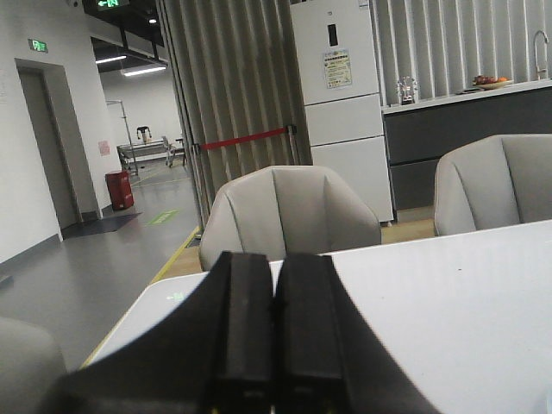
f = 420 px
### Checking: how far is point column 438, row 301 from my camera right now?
approximately 65.4 centimeters

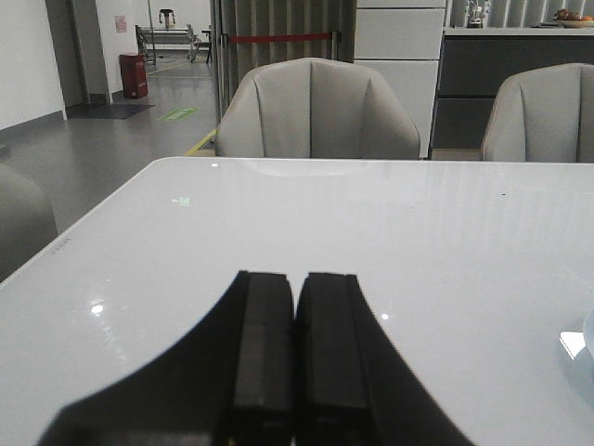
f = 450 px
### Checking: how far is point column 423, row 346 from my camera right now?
approximately 39.1 centimeters

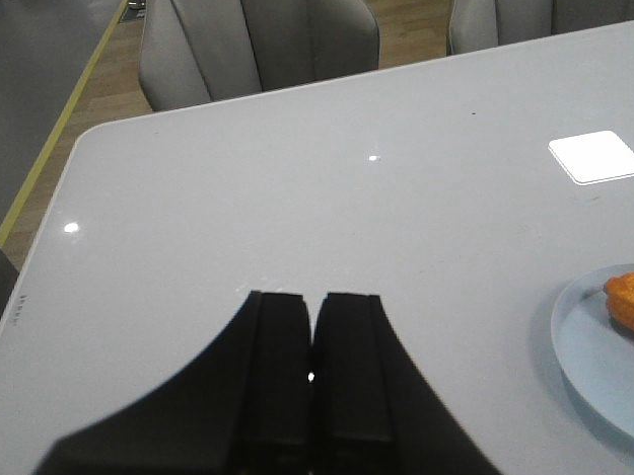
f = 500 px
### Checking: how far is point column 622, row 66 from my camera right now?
approximately 73.5 centimeters

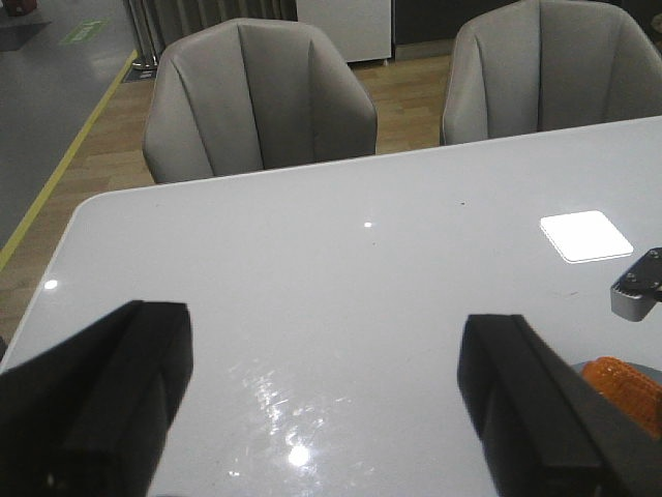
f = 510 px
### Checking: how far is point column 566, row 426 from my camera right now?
approximately 7.9 centimeters

